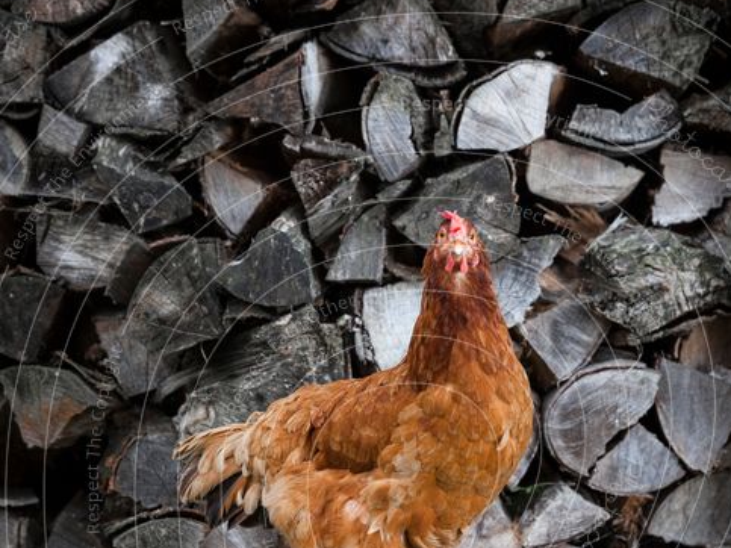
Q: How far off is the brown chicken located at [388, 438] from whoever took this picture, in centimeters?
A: Estimated at 154.0 cm.
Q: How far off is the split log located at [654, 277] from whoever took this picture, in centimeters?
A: Estimated at 162.2 cm.
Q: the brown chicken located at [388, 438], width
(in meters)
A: 0.166 m wide.
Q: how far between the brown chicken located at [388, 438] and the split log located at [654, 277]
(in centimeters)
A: I get 29.1 cm.
